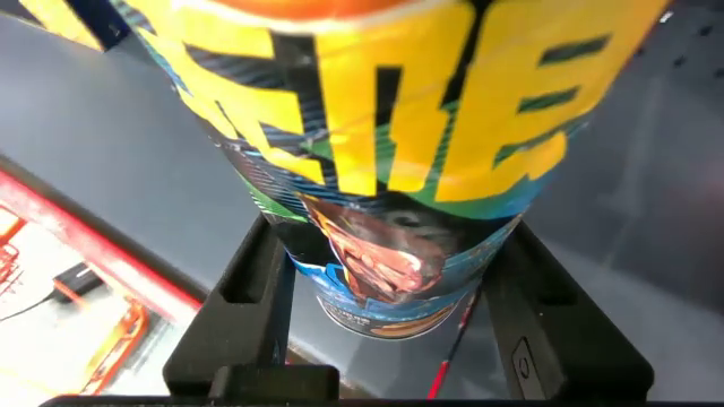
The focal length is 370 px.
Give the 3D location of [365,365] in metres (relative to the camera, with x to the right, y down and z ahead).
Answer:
(0.003, 0.090, 0.202)

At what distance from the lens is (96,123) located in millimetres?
301

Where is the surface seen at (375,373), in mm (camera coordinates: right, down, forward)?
(8, 94, 200)

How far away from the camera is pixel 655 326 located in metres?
0.210

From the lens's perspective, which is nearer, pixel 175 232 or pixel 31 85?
pixel 175 232

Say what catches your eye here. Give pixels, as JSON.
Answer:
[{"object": "chip can", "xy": [385, 169]}]

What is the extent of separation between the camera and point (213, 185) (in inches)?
10.45

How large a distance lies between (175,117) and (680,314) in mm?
371

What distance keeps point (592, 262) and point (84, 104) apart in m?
0.405

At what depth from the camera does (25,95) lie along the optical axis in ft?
1.051

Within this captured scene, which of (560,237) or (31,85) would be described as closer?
(560,237)

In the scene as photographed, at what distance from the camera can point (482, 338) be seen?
0.208m

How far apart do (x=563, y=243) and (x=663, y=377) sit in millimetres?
84

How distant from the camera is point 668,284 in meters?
0.222

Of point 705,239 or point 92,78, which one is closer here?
point 705,239

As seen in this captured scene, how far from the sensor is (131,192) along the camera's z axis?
26.5cm

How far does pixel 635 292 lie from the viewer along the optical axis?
0.220m

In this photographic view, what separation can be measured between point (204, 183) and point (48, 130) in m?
0.150
